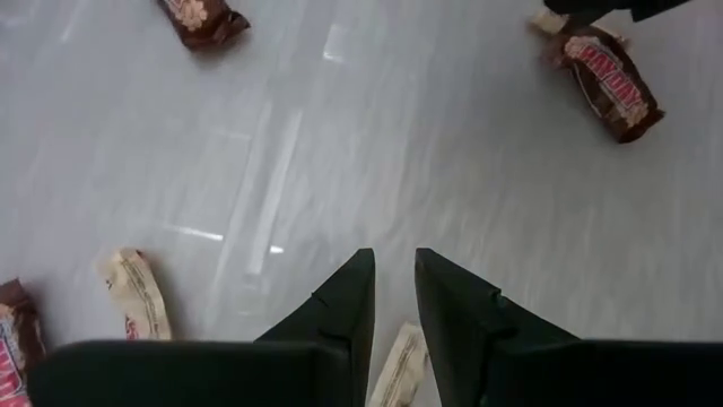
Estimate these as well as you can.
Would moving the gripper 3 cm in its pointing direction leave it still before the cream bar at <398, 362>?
Yes
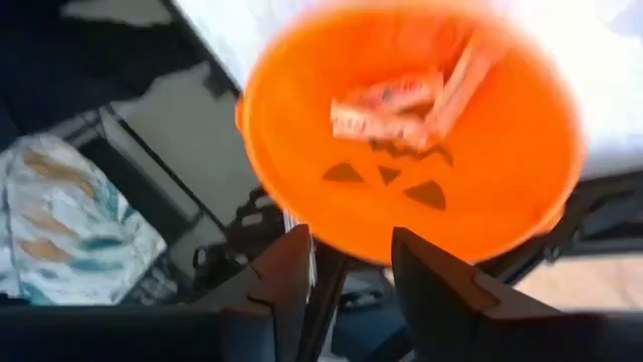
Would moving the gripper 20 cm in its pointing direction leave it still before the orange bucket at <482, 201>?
No
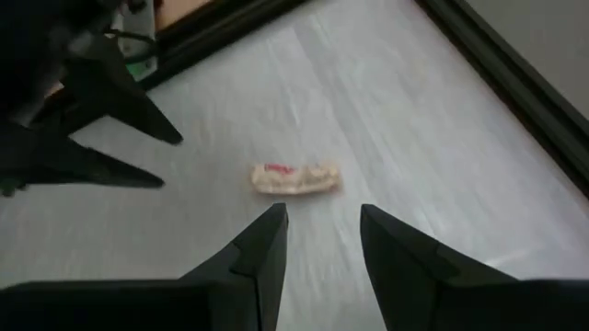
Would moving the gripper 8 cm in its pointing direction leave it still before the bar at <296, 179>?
Yes
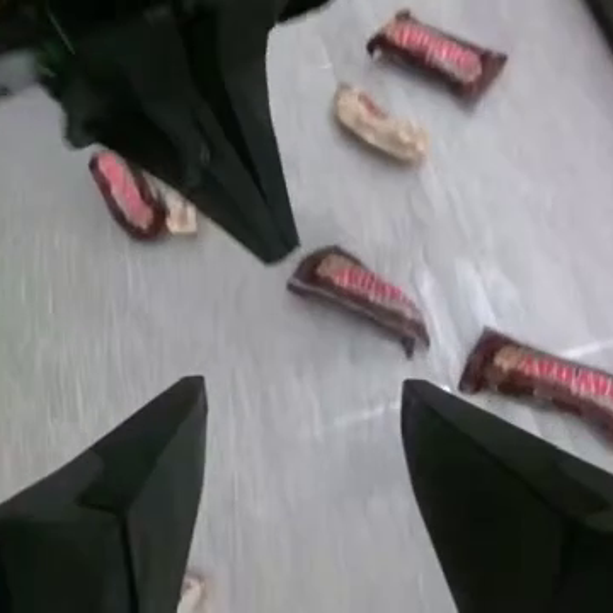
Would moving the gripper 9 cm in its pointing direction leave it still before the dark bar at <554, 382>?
Yes
